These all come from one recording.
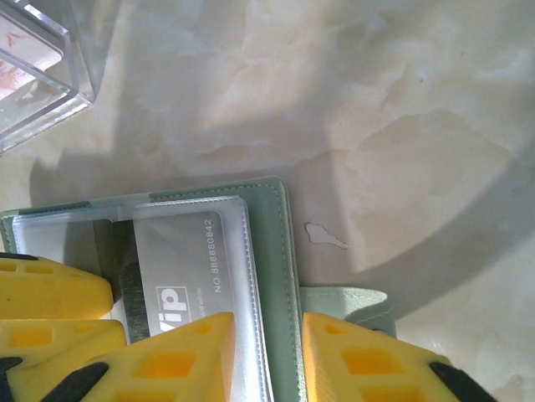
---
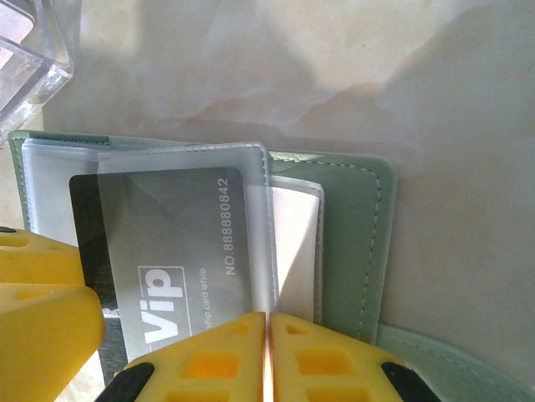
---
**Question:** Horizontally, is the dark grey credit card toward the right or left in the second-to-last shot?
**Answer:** left

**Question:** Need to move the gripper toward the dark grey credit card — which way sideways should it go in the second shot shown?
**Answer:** left

